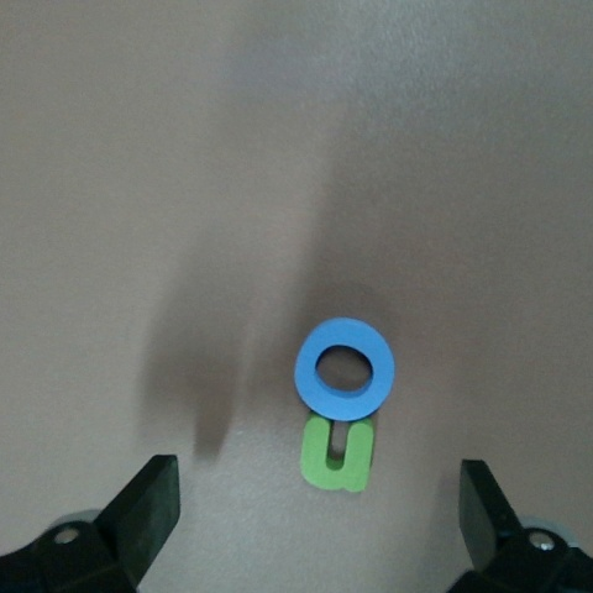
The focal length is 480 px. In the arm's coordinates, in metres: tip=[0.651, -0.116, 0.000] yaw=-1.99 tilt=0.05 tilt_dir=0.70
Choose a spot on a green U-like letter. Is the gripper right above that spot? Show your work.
Green U-like letter: pixel (325, 472)
Spot straight below the gripper: (319, 482)
Gap right in the picture ≈ 0.003 m
Gap up in the picture ≈ 0.007 m
Picture right, in the arm's axes = (cos(yaw), sin(yaw)) = (cos(-1.99), sin(-1.99)) = (-0.407, -0.913)
Picture up, in the arm's axes = (-sin(yaw), cos(yaw)) = (0.913, -0.407)
Move = gap right × picture right + gap up × picture up = 0.003 × (-0.407, -0.913) + 0.007 × (0.913, -0.407) = (0.005, -0.006) m
Target = tip + move = (0.651, -0.116) + (0.005, -0.006) = (0.656, -0.122) m
Distance to move = √(0.005² + (-0.006)²) = 0.008 m
Lined up (within 0.02 m)? 0.008 < 0.02, so yes
